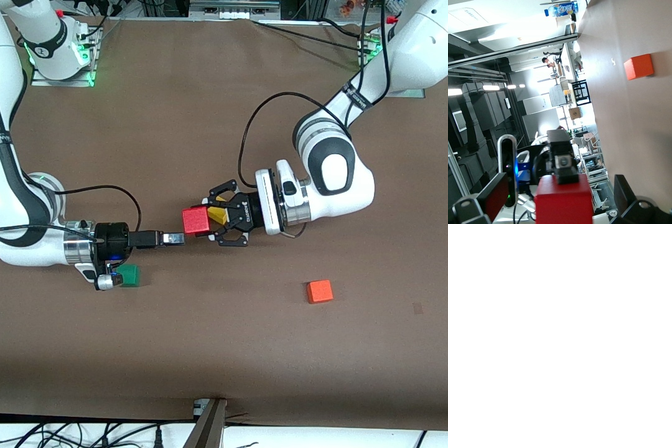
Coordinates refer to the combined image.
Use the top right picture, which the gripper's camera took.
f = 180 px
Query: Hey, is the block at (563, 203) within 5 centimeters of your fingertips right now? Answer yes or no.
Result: Yes.
